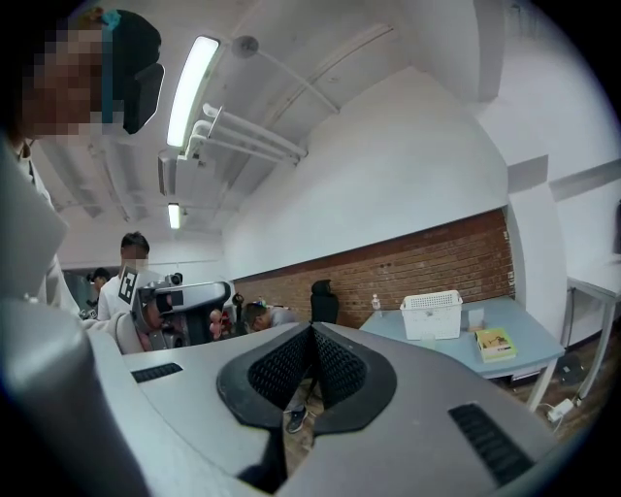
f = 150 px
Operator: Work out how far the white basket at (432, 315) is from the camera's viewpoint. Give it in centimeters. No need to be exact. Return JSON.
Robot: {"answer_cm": 64}
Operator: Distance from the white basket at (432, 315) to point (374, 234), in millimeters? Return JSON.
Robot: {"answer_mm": 826}
